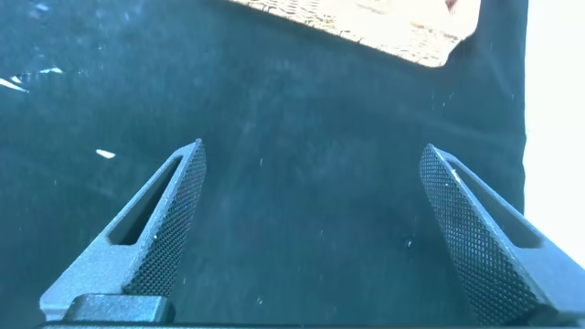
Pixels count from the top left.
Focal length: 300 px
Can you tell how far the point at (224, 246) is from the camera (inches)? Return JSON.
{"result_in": 12.3}
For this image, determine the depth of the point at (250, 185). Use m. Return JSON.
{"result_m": 0.338}
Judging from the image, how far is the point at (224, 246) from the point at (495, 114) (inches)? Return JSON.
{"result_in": 15.4}
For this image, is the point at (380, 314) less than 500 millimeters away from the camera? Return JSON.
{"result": true}
